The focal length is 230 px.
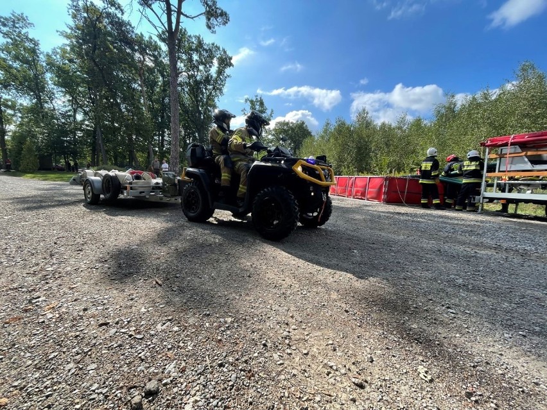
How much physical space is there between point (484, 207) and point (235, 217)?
11349 millimetres

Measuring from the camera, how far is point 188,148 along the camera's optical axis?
5035 mm

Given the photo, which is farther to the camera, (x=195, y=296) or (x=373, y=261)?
(x=373, y=261)

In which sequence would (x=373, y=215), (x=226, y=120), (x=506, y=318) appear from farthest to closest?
(x=373, y=215) > (x=226, y=120) > (x=506, y=318)

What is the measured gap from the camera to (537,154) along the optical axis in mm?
6926

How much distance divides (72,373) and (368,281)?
7.96ft

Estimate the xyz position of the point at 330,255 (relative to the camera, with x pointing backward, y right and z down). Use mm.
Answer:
(-3238, 805, 701)

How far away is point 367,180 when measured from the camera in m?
11.4

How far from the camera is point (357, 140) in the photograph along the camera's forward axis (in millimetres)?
26641

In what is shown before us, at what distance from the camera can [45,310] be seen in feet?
5.78

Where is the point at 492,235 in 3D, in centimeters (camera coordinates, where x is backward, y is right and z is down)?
(-467, 441, 61)

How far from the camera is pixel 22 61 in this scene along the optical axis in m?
30.4

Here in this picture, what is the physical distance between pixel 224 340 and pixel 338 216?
529 centimetres

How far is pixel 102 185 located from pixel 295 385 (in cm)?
693

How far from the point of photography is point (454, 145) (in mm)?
17125

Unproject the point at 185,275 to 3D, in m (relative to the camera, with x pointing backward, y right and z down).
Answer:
(-2.38, -0.90, 0.73)

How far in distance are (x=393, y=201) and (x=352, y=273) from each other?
870 cm

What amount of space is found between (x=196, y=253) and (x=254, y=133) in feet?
7.41

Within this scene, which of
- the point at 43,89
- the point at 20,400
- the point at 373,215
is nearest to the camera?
the point at 20,400

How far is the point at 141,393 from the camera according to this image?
1.14 meters

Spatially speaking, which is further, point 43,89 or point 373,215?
point 43,89

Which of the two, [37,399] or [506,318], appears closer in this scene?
[37,399]

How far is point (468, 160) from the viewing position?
8.71m
